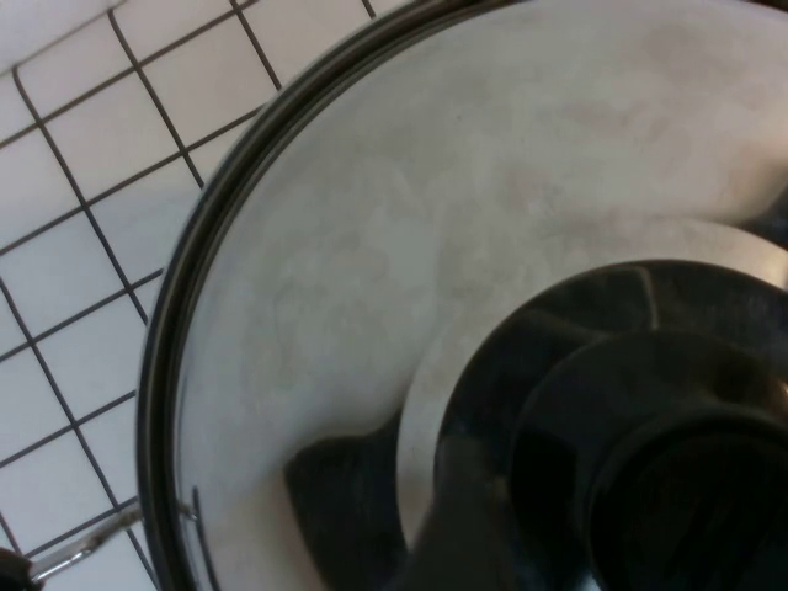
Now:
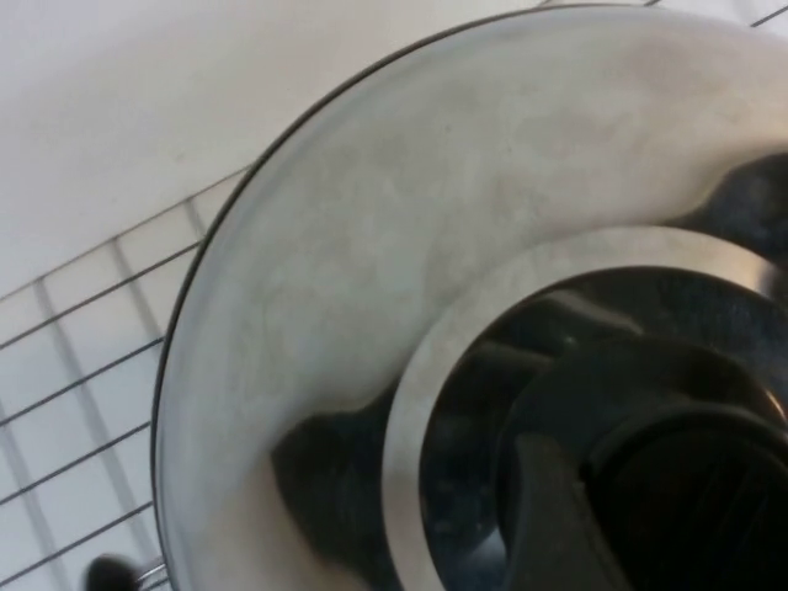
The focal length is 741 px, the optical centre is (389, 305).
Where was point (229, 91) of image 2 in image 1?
out of view
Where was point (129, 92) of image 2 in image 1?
out of view
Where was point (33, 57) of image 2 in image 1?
out of view
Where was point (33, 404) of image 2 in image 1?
out of view
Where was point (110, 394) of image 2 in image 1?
[42, 270]
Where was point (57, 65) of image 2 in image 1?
out of view
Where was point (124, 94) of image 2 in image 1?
out of view
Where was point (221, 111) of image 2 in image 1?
out of view
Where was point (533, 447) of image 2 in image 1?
on the gripper
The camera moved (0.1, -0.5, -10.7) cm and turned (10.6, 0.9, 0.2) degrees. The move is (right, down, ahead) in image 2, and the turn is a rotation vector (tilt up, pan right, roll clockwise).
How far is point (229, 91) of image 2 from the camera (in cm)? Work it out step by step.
Same point in image 1: out of view, so can't triangulate
Depth ~ 39.1 cm
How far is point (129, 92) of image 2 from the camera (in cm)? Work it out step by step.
Same point in image 1: out of view, so can't triangulate
Depth ~ 35.2 cm
